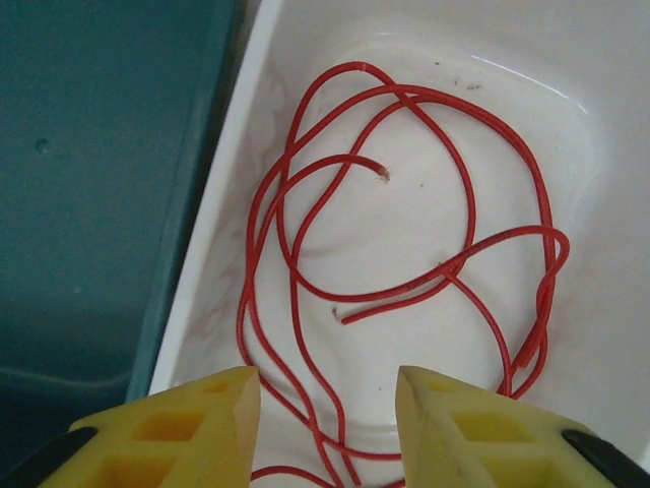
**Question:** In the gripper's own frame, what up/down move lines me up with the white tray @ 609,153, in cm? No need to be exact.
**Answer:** Go 3 centimetres up.

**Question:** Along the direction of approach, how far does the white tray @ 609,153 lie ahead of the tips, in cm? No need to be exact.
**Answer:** Around 10 centimetres to go.

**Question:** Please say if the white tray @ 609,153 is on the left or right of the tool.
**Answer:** Right, I think.

